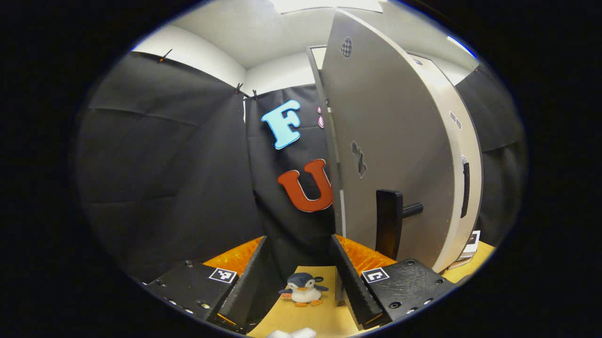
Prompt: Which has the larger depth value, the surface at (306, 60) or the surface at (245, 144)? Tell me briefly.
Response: The surface at (306, 60).

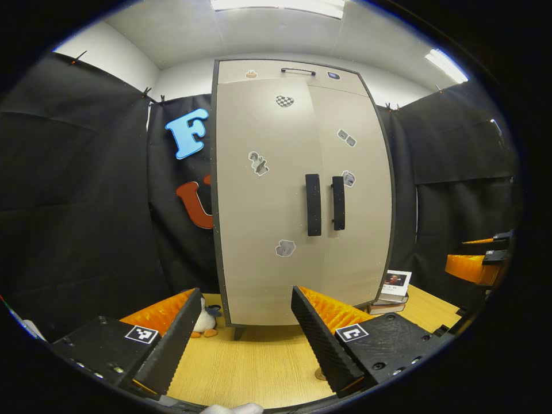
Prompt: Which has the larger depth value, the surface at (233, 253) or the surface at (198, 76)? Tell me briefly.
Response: The surface at (198, 76).

